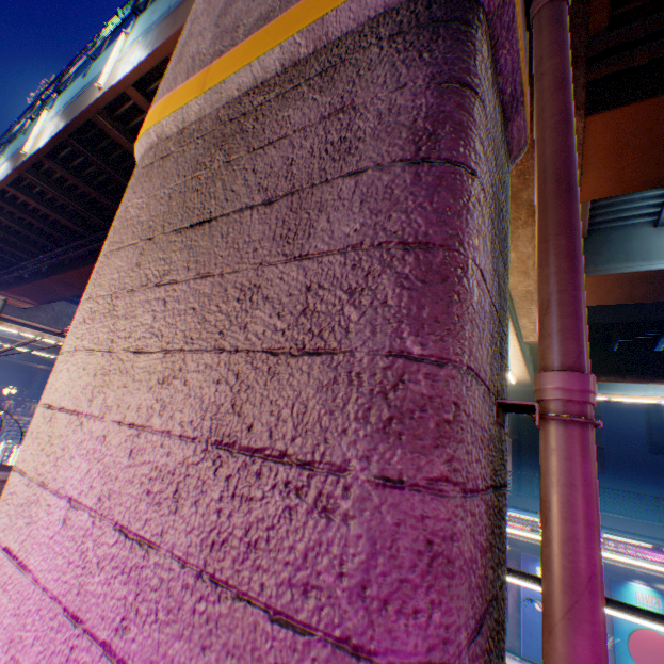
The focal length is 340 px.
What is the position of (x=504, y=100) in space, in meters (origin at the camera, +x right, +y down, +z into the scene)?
(1.07, -1.43, 2.10)

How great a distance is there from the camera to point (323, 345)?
1.24m

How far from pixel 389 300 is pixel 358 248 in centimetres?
26

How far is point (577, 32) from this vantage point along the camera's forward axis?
383cm

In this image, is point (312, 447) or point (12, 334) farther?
point (12, 334)

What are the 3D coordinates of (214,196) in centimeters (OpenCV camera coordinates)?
(-70, -81, 205)

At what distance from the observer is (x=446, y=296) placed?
1.16m

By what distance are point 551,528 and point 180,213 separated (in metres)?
2.57

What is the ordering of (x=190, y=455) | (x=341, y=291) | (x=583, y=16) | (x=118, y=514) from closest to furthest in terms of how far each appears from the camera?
(x=341, y=291), (x=190, y=455), (x=118, y=514), (x=583, y=16)

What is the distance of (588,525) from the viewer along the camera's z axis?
4.30 feet

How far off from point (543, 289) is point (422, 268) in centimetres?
88

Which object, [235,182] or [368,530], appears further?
[235,182]

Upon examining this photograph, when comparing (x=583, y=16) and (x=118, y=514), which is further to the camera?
(x=583, y=16)

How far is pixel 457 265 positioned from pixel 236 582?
4.24ft

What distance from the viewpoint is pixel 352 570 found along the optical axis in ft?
3.11

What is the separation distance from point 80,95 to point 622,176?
13414 millimetres

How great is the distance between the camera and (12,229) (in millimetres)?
16639

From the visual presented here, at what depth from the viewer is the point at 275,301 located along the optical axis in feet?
4.76

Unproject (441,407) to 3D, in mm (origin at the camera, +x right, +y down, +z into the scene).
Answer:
(342, 236, 1056)

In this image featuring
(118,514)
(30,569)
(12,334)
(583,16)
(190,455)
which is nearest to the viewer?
(190,455)

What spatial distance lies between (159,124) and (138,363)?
86.6 inches

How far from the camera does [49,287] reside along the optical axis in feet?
61.4

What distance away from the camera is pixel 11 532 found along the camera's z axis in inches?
78.4
